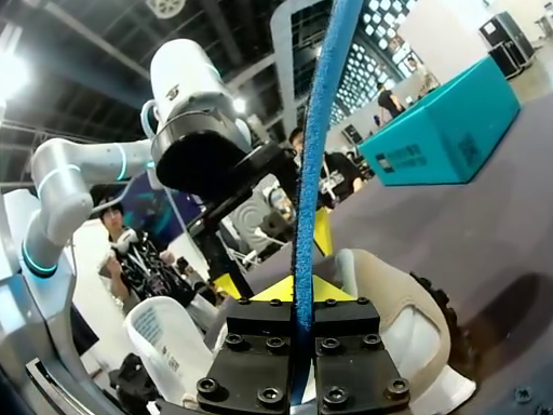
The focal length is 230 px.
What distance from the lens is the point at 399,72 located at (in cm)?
538.2

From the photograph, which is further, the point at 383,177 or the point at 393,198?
the point at 383,177

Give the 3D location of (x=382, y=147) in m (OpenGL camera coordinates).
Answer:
(0.242, 0.137, -0.467)

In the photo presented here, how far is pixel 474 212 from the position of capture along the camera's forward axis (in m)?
0.205

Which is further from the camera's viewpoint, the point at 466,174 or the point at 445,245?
the point at 466,174

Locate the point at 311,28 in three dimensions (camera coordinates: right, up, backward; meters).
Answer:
(0.930, 5.649, -5.520)

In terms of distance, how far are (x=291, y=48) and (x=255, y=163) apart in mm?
7386

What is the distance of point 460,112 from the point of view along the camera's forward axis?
0.253 meters

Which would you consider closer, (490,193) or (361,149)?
(490,193)

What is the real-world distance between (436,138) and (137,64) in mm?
6204

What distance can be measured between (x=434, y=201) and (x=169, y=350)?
40.3 cm

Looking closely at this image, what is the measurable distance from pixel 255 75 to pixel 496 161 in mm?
7425

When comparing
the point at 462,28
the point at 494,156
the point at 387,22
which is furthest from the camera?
the point at 387,22

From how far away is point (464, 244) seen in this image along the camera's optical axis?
0.182 metres

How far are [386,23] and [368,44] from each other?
1.200 metres

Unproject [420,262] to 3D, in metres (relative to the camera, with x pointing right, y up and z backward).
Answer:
(0.170, -0.069, -0.227)

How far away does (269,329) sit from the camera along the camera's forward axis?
0.223 ft

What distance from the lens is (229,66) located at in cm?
568.7

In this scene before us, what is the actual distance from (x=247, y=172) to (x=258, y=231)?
9.254 ft

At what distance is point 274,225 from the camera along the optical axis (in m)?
2.742

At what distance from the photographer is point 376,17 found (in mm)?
4555

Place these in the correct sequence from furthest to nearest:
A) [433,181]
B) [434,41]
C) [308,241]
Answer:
[434,41]
[433,181]
[308,241]

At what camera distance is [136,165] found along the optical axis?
54.7cm
